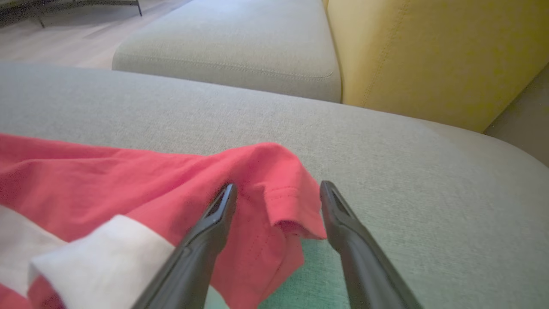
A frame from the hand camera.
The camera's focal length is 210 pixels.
Measured from the camera, pixel column 147, row 31 sits behind pixel column 479, row 101 by 5 inches.
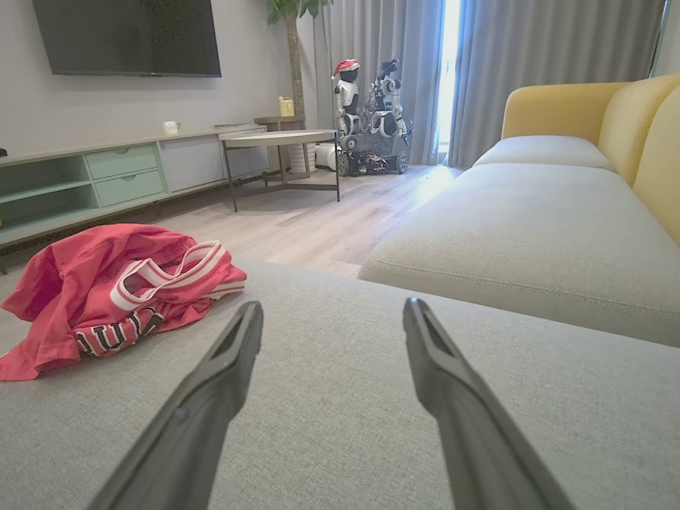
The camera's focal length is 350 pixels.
Measured from the camera, pixel column 343, row 207 sits behind pixel column 525, row 411 by 83 inches.
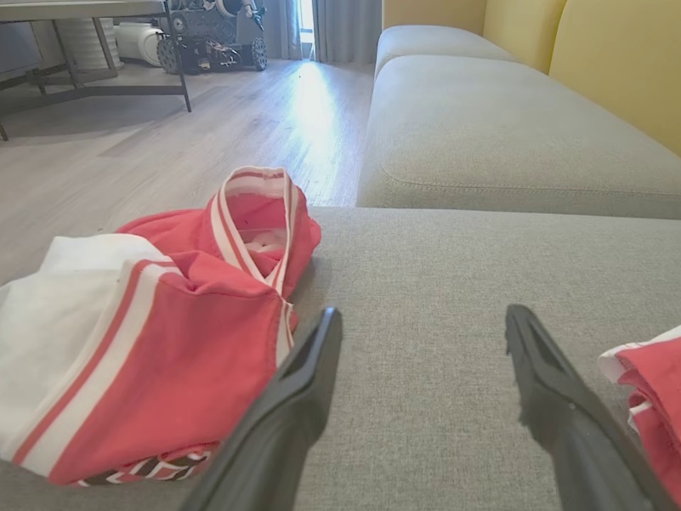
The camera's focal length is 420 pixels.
Measured from the camera, pixel column 582, row 8 sits behind pixel column 31, row 339 by 38 inches.
